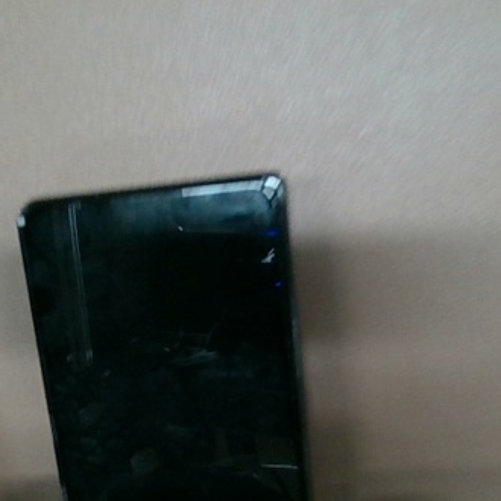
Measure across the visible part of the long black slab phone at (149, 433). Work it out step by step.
Physical size ~ 6.8 cm
Opposite edges: (53, 442), (304, 420)
Size in the image = sqrt((304 - 53)**2 + (442 - 420)**2) = 252 px
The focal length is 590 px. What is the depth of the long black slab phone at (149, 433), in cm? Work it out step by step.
Distance = focal length * physical size / size in the image = 590 * 6.8 / 252 = 15.9 cm
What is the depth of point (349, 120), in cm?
14.8
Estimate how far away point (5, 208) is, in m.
0.16
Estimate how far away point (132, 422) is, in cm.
15.6
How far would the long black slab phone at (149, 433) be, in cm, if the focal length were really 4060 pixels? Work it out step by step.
Distance = focal length * physical size / size in the image = 4060 * 6.8 / 252 = 109.6 cm
